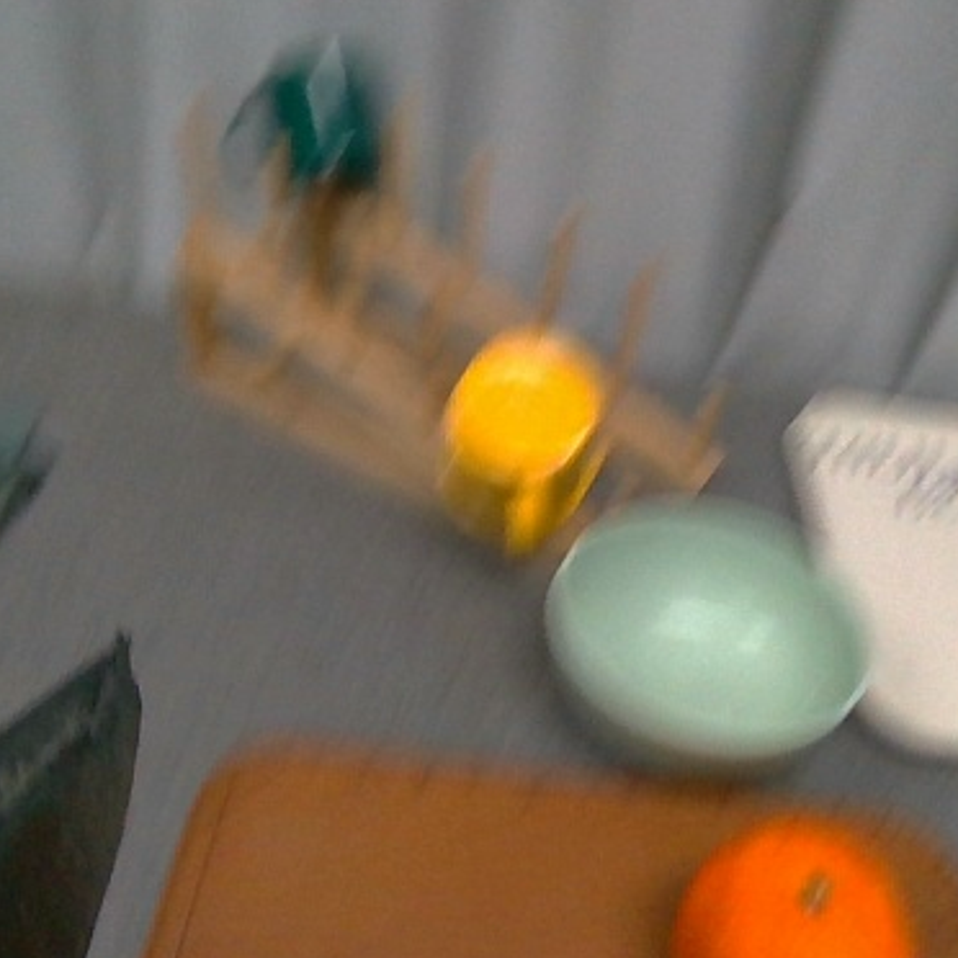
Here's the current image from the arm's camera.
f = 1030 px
Pick the orange near <791, 946> as your reference: is the brown wooden board near <379, 925> to the left or to the right in the frame?
Options: left | right
left

With respect to the orange near <791, 946>, where is the yellow mug in depth from the camera: closer or farther?
Options: farther | closer
farther

In the wrist camera image, does the orange near <791, 946> need to be moved right or left to be at the yellow mug?
Options: left | right
left

Which vertical direction in the frame gets the yellow mug over to the orange near <791, 946>?
Options: down | up
down

